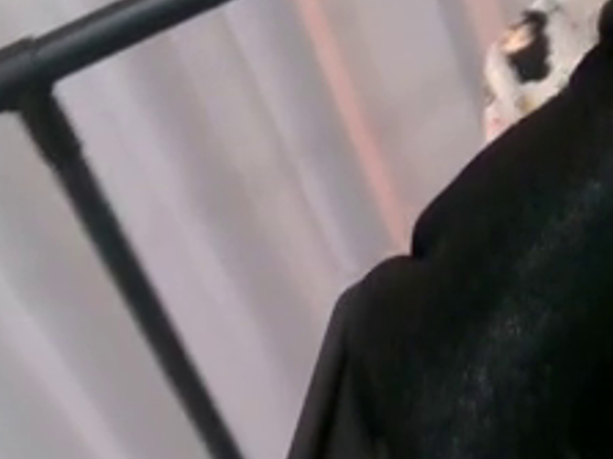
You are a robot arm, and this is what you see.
Input: Depth reading at point (344, 204)? In inches, please.
Output: Depth: 47.2 inches.
Input: Work out how far point (265, 20) is from the camera's viewpoint. In inches, please.
Output: Maybe 42.8 inches.
Input: Distance, point (127, 366) to point (265, 20)? In inches, please.
Output: About 19.4 inches apart.
Input: I'd like the distance from the camera to point (276, 292). In inches, please.
Output: 48.2 inches or so.
